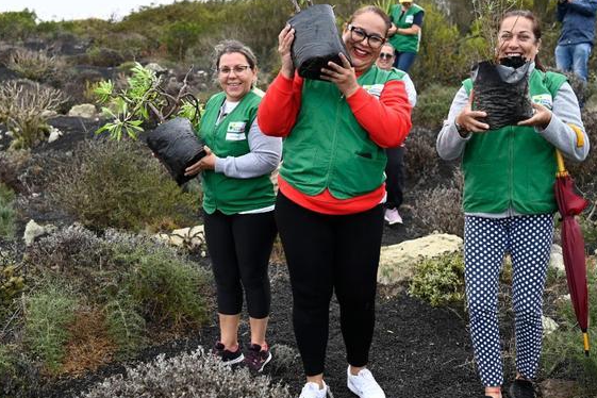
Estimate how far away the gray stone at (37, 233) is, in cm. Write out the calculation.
Edge pixels: (25, 244), (56, 226)
True size ≈ 31.6 cm
Apparent size = √((56 - 25)² + (244 - 226)²) = 36 px
Focal length ≈ 720 px
Distance = focal length · true size / apparent size = 720 · 31.6 / 36 = 632.0 cm
